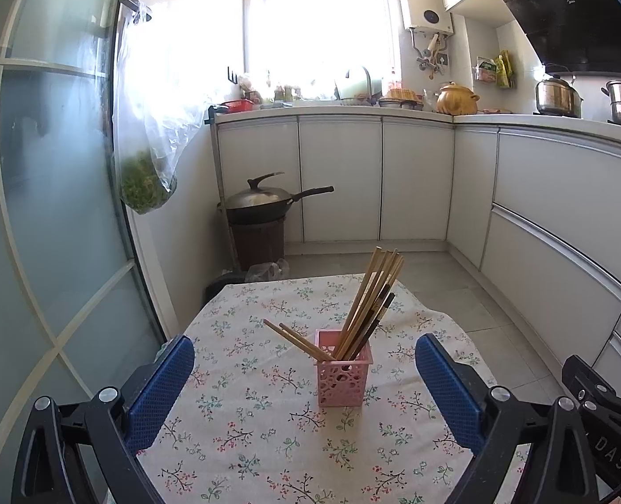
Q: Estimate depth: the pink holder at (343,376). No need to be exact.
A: 338 mm.
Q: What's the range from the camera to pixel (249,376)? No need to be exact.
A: 427 mm.
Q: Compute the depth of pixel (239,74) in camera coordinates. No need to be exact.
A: 1516 mm.
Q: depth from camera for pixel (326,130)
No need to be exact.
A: 1207 mm.
